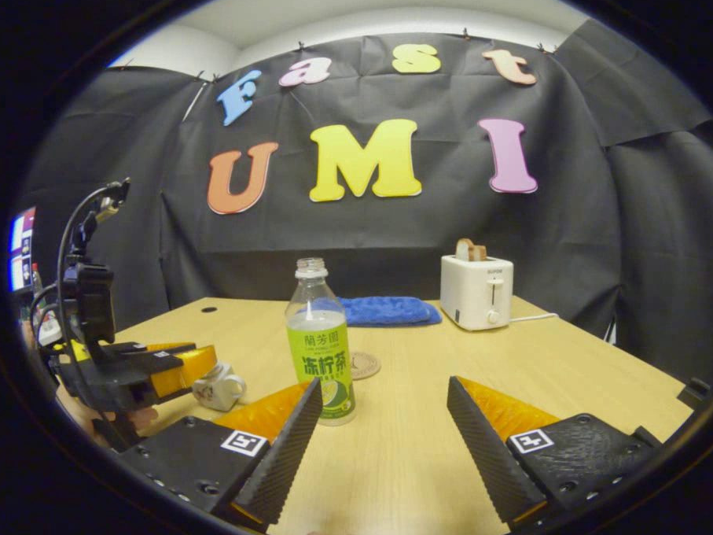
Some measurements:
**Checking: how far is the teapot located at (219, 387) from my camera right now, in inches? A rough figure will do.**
Its depth is about 10 in.

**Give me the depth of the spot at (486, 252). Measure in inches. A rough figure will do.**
About 27 in from the camera.

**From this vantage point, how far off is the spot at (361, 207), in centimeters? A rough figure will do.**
Its depth is about 76 cm.

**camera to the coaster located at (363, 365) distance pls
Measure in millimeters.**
391 mm or so.

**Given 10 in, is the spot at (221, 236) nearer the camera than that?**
no

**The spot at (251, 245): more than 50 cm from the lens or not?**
yes

